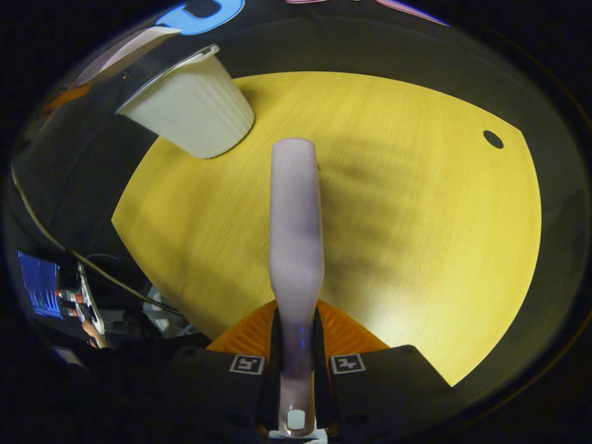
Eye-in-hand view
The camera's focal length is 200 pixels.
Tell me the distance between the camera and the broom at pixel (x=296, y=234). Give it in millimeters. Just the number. 99
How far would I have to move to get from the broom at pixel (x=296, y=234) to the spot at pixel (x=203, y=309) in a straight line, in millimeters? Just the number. 193
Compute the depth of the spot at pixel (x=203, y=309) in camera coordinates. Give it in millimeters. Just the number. 203
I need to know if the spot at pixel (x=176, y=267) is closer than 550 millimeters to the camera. Yes
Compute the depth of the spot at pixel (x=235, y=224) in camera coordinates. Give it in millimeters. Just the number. 218
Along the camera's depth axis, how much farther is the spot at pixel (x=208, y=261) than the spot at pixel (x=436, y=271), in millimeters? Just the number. 74
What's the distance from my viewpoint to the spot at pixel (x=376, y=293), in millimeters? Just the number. 158
